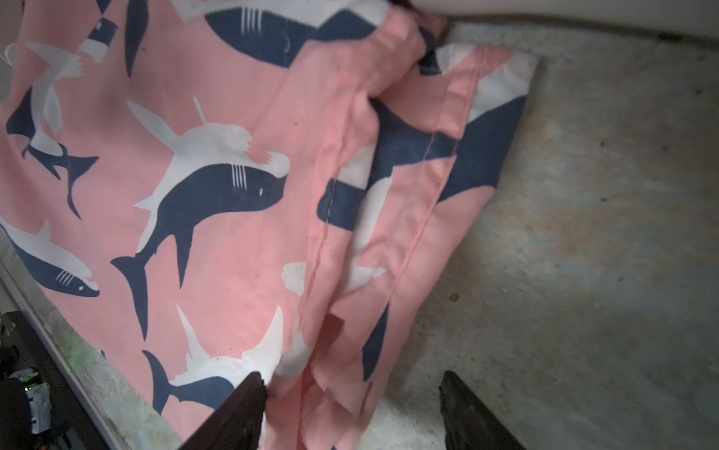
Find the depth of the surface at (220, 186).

~5.1 inches

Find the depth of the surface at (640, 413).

~3.4 inches

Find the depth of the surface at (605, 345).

~3.6 inches

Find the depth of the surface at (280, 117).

~4.3 inches

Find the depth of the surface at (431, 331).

~4.4 inches

